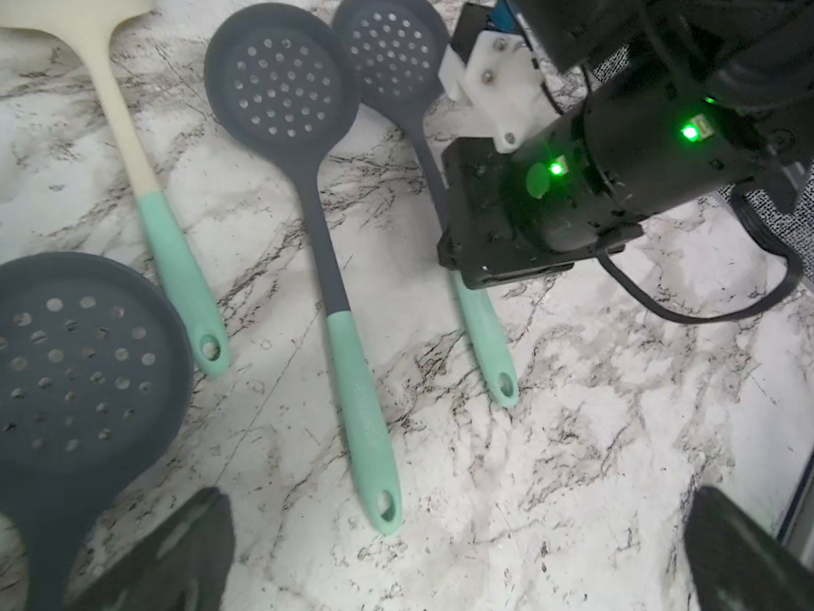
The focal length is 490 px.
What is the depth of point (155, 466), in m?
0.23
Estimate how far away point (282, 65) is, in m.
0.34
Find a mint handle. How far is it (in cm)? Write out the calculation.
Location: (184, 284)
Edges: (145, 195), (223, 372)
Size in pixels = √((223 - 145)² + (372 - 195)²) = 193 px
True size ≈ 10.5 cm
Distance = focal length × true size / size in pixels = 490 × 10.5 / 193 = 26.7 cm
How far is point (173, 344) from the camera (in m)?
0.22
